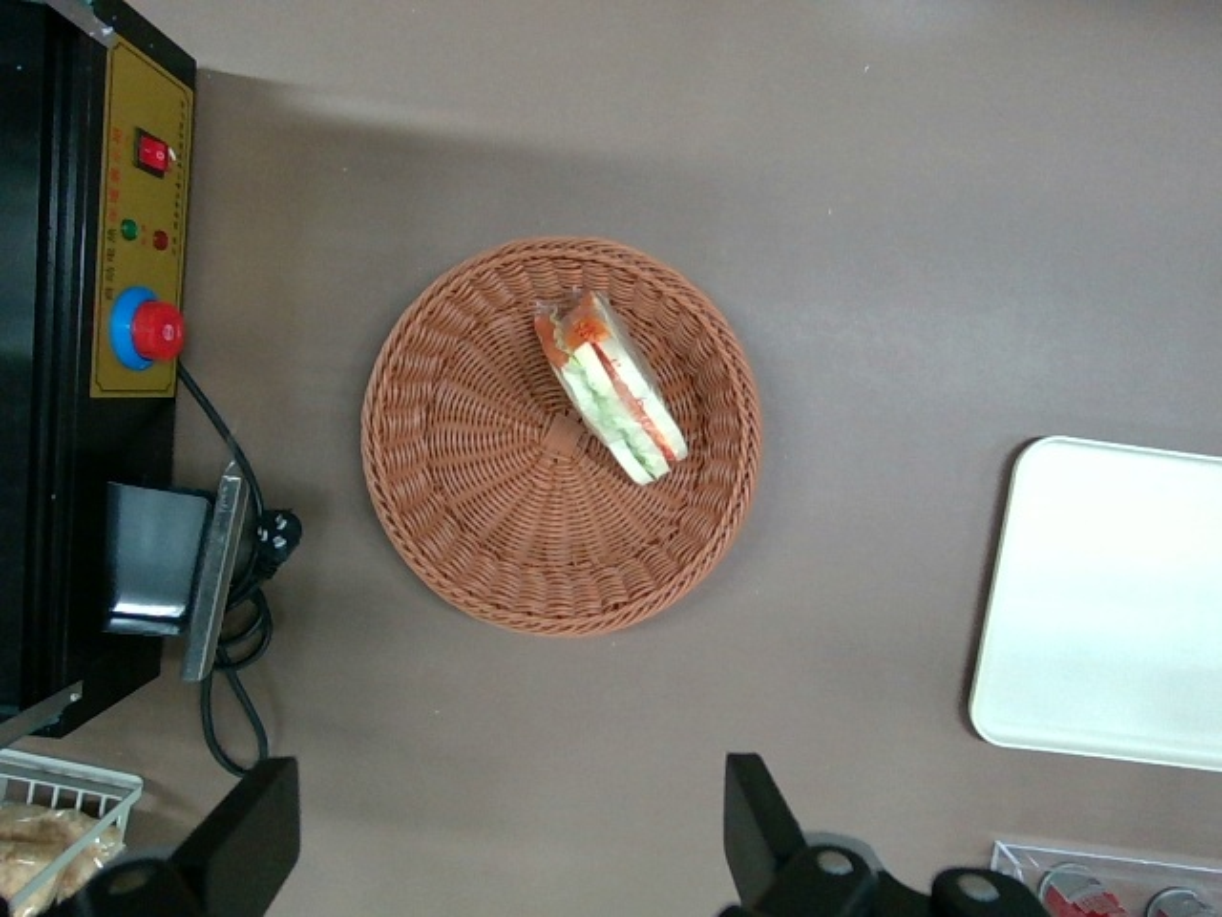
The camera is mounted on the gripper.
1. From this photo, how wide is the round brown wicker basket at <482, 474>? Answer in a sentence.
That'd be about 11 inches.
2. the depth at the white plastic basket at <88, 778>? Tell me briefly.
Roughly 24 inches from the viewpoint.
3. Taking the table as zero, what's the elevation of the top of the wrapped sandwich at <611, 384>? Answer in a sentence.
It reaches 5 inches.
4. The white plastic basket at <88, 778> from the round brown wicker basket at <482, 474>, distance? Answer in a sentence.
My estimate is 16 inches.
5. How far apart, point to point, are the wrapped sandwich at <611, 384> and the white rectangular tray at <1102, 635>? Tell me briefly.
Straight line: 19 inches.
